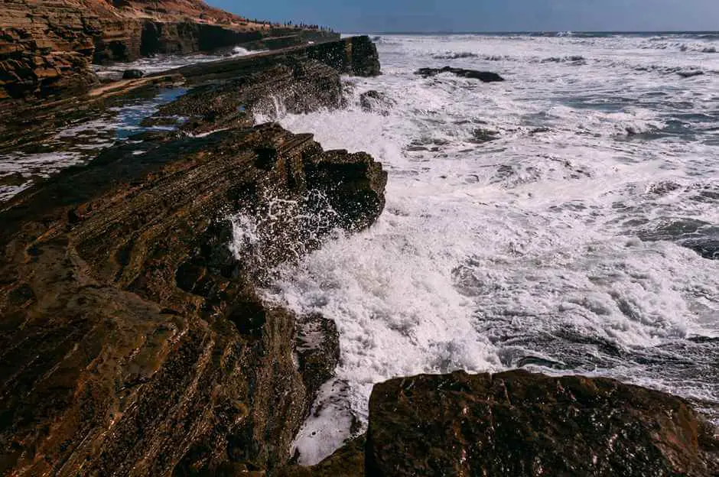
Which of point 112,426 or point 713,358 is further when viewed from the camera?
point 713,358

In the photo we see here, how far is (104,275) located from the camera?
4.18 meters

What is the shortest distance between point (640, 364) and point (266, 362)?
4438 millimetres

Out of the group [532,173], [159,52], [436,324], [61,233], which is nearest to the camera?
[61,233]

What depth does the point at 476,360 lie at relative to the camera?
5180 mm

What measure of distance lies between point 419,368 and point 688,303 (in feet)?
13.9

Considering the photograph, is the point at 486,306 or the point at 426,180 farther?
the point at 426,180

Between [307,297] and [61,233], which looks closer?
[61,233]

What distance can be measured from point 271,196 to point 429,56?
44.4m

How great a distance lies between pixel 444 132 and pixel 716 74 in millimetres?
23134

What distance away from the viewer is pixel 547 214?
355 inches

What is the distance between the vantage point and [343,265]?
6.82 meters

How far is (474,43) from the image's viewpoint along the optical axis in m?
67.4

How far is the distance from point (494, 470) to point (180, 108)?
447 inches

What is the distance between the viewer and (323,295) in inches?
239

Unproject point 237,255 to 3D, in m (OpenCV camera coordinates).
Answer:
(-1.85, 0.26, 6.12)

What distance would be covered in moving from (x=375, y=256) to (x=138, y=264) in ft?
12.6

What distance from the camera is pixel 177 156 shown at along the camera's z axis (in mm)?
6621

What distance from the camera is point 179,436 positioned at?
2.92 meters

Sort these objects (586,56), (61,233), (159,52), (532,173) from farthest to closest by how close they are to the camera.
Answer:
1. (586,56)
2. (159,52)
3. (532,173)
4. (61,233)

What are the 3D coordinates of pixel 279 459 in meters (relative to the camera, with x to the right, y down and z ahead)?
(-0.72, 2.00, 3.66)

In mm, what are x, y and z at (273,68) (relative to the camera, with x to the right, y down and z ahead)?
(-3515, -6952, 16516)

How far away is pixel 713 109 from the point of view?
58.2ft
